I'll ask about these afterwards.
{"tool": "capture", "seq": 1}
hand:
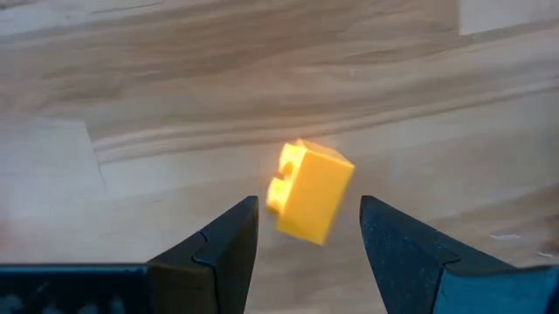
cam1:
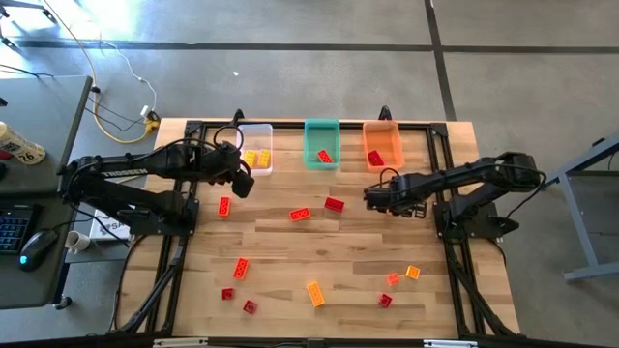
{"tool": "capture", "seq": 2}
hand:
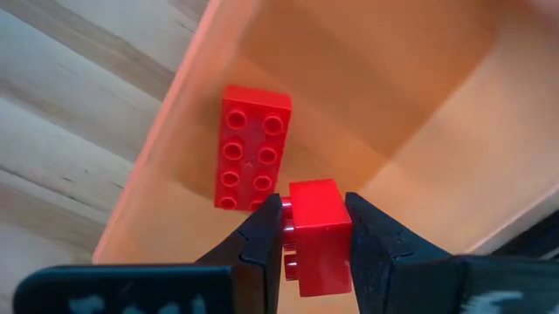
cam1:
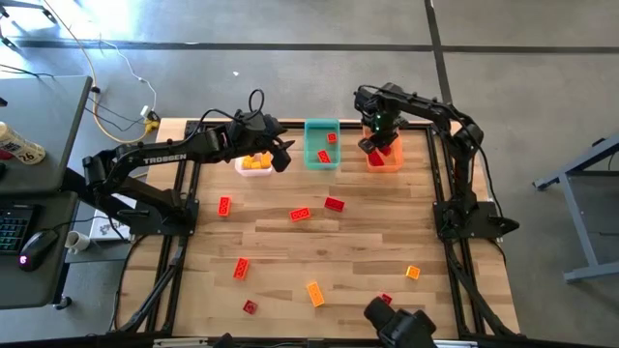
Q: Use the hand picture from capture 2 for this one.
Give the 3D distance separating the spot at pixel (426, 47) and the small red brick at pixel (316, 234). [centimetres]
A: around 10.7 centimeters
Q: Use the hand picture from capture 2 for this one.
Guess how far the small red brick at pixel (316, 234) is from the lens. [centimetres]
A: around 9.0 centimeters
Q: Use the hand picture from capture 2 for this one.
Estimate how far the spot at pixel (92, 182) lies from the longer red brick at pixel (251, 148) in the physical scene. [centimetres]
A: around 10.8 centimeters
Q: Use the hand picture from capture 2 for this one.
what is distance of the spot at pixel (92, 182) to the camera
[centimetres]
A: around 16.9 centimeters
